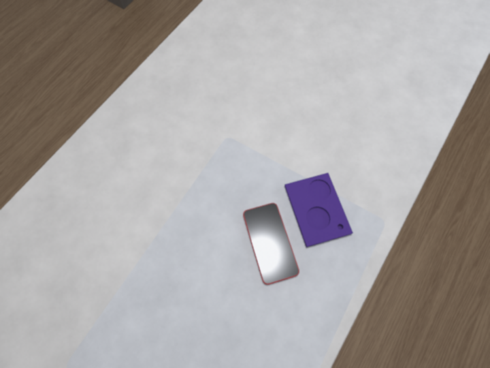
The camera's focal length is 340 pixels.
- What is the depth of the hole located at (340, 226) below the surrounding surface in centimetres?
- Roughly 1.0 centimeters
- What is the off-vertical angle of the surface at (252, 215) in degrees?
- Roughly 90 degrees
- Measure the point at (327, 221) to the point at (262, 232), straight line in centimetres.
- Roughly 12.7 centimeters
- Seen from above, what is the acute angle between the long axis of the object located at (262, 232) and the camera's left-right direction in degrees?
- Roughly 74 degrees
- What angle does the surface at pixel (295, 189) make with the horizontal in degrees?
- Roughly 0 degrees
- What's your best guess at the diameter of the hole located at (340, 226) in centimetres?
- Roughly 1.1 centimeters
